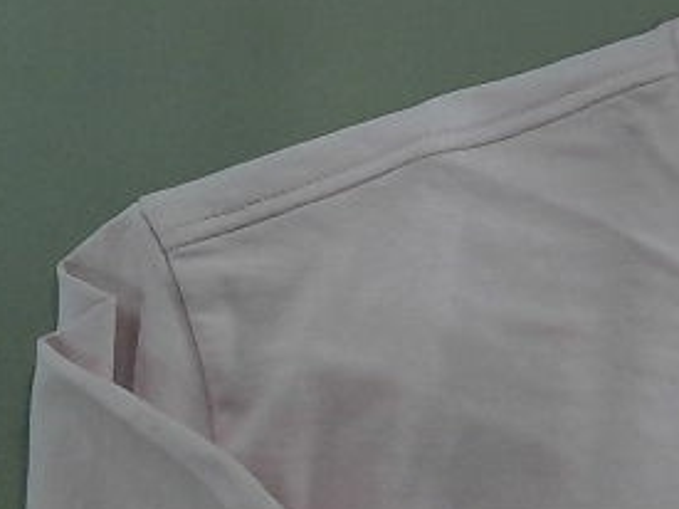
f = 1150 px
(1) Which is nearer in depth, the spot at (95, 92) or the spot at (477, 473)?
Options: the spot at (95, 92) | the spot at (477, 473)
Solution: the spot at (477, 473)
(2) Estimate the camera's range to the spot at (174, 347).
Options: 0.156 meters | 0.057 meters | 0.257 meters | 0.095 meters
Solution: 0.257 meters
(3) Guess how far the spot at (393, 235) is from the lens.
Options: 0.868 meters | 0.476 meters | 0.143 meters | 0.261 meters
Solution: 0.261 meters
